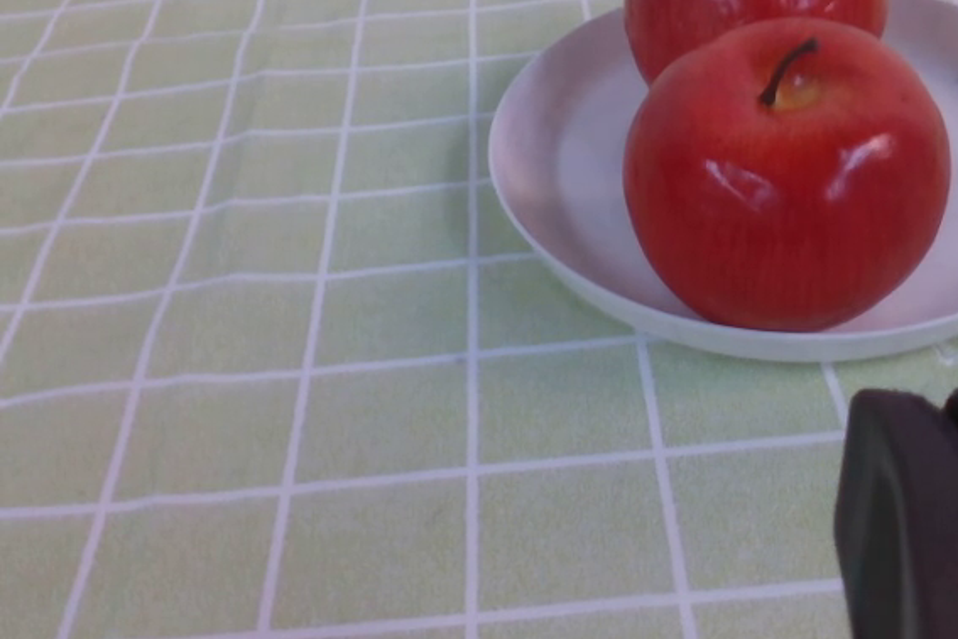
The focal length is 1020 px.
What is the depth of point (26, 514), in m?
0.264
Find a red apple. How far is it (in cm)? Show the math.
Pixel: (786, 159)
Endpoints: (643, 251), (931, 101)
Apparent size = √((931 − 643)² + (251 − 101)²) = 325 px
Real size ≈ 7.8 cm
Depth = focal length × real size ÷ apparent size = 1020 × 7.8 ÷ 325 = 24.5 cm
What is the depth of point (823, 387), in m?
0.265
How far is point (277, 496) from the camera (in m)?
0.259
